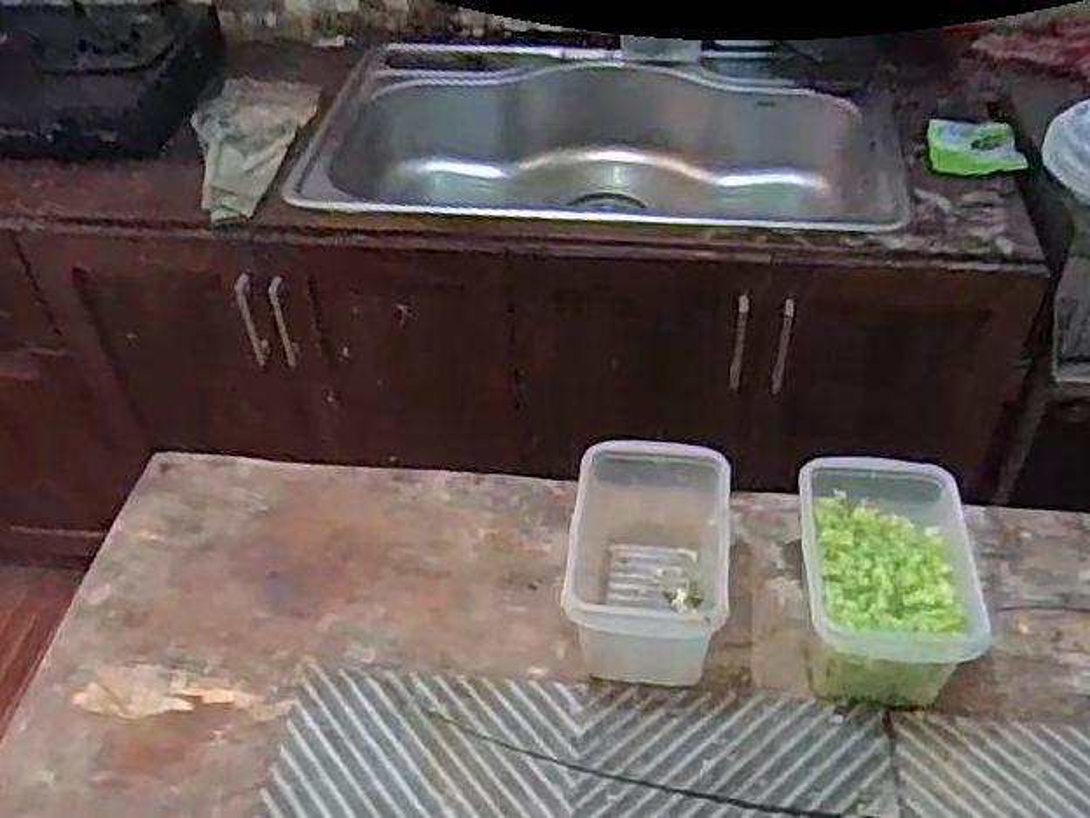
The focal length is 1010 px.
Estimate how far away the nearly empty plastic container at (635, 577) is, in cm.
71.1
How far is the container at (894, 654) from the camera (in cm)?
69.0
